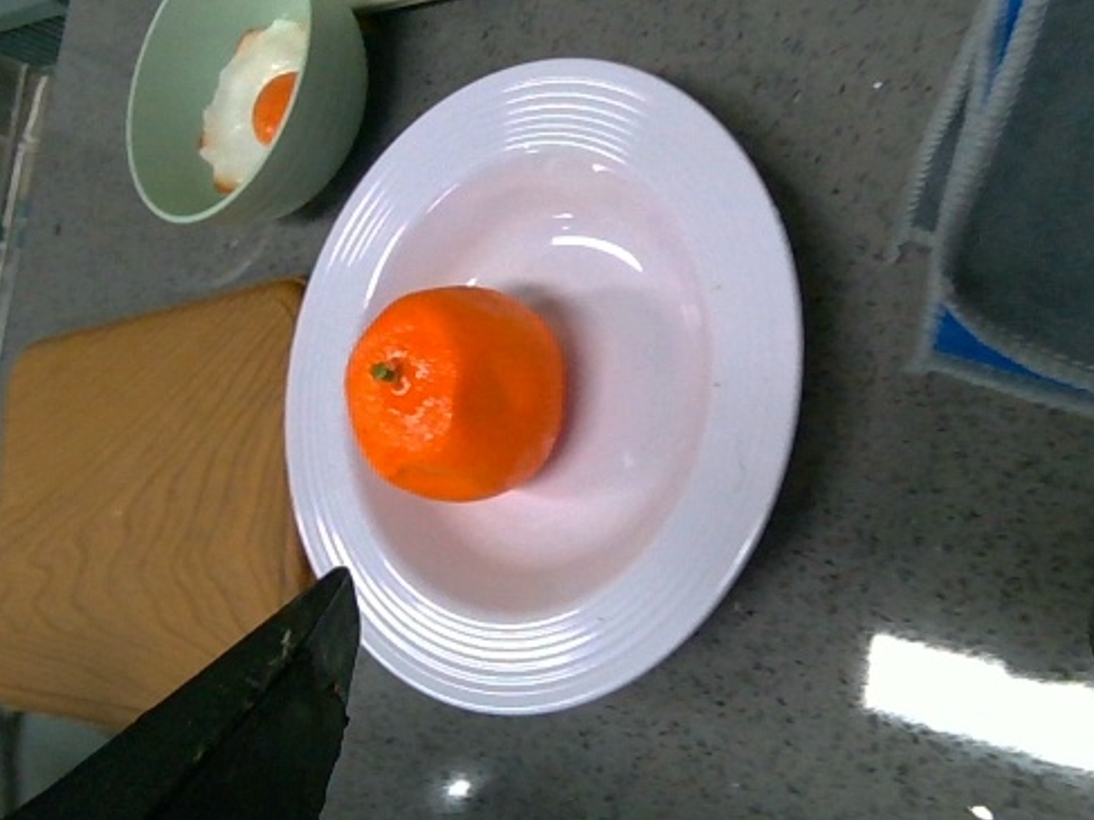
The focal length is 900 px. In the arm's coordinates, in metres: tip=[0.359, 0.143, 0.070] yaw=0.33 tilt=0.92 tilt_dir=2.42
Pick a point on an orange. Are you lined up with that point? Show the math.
Orange: pixel (454, 374)
Where the gripper would land if it went straight down: (1007, 605)
Error right in the image ~ -0.146 m
Error up in the image ~ 0.069 m
Image right, in the arm's axes = (cos(yaw), sin(yaw)) = (cos(0.33), sin(0.33)) = (0.946, 0.324)
Image up, in the arm's axes = (-sin(yaw), cos(yaw)) = (-0.324, 0.946)
Move = error right * image right + error up * image up = -0.146 * (0.946, 0.324) + 0.069 * (-0.324, 0.946) = (-0.160, 0.018) m
Target = tip + move = (0.359, 0.143) + (-0.160, 0.018) = (0.199, 0.161) m
Distance to move = sqrt((-0.160)**2 + 0.018**2) = 0.161 m
Lined up (within 0.02 m)? 0.161 >= 0.02, so no
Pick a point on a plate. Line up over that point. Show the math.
Plate: pixel (573, 187)
Where the gripper would land if it went straight down: (1007, 605)
Error right in the image ~ -0.130 m
Error up in the image ~ 0.145 m
Image right, in the arm's axes = (cos(yaw), sin(yaw)) = (cos(0.33), sin(0.33)) = (0.946, 0.324)
Image up, in the arm's axes = (-sin(yaw), cos(yaw)) = (-0.324, 0.946)
Move = error right * image right + error up * image up = -0.130 * (0.946, 0.324) + 0.145 * (-0.324, 0.946) = (-0.170, 0.095) m
Target = tip + move = (0.359, 0.143) + (-0.170, 0.095) = (0.189, 0.238) m
Distance to move = sqrt((-0.170)**2 + 0.095**2) = 0.195 m
Already lined up (within 0.02 m)? 0.195 >= 0.02, so no
